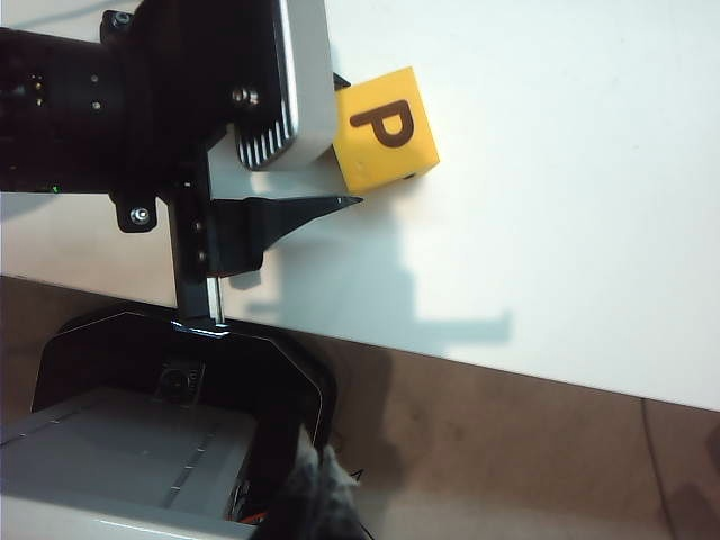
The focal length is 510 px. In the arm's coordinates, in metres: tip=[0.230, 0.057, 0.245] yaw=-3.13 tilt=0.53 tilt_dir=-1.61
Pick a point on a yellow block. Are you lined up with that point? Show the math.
Yellow block: pixel (384, 145)
Going straight down, the gripper lands at: (345, 321)
Gap right in the picture: about 0.019 m
Gap up in the picture: about 0.098 m
Picture right, in the arm's axes = (cos(yaw), sin(yaw)) = (cos(-3.13), sin(-3.13)) = (-1.000, -0.012)
Picture up, in the arm's axes = (-sin(yaw), cos(yaw)) = (0.012, -1.000)
Move = gap right * picture right + gap up * picture up = 0.019 * (-1.000, -0.012) + 0.098 * (0.012, -1.000) = (-0.018, -0.098) m
New position = tip + move = (0.230, 0.057) + (-0.018, -0.098) = (0.212, -0.041) m
Length of the move = sqrt((-0.018)^2 + (-0.098)^2) = 0.100 m
Lined up (within 0.02 m)? 0.100 >= 0.02, so no
